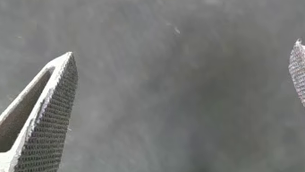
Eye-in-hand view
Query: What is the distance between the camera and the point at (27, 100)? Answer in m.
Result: 0.10
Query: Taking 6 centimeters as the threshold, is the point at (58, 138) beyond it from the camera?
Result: Yes.
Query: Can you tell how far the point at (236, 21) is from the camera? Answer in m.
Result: 0.40
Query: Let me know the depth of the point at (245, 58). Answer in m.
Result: 0.38
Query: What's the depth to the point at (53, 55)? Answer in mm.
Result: 416
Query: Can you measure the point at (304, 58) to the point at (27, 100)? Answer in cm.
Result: 10
